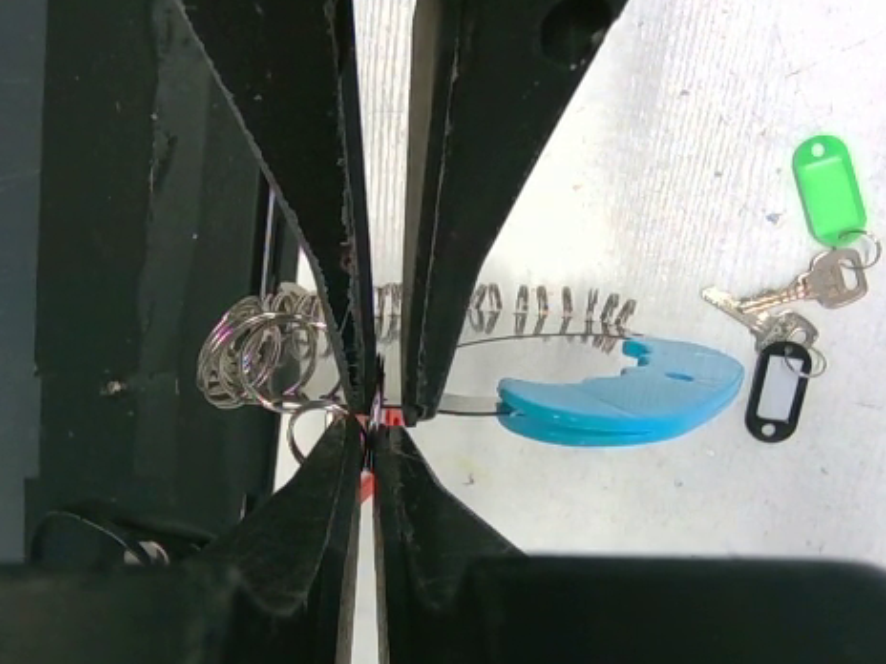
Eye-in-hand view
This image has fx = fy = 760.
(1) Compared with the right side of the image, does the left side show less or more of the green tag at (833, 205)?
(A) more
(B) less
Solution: (B) less
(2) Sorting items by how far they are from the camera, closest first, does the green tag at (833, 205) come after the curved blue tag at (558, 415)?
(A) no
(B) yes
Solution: (B) yes
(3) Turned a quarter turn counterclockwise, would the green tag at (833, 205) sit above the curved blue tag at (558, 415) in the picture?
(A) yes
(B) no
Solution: (A) yes
